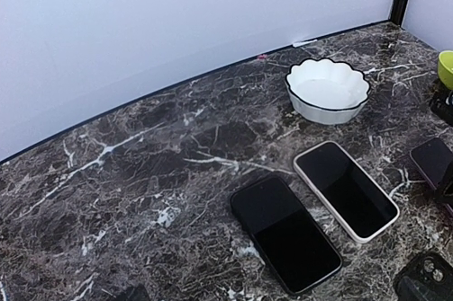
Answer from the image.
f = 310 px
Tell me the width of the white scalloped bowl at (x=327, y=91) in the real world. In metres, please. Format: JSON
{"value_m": 0.132}
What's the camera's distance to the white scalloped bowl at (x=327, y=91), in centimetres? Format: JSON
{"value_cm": 52.0}
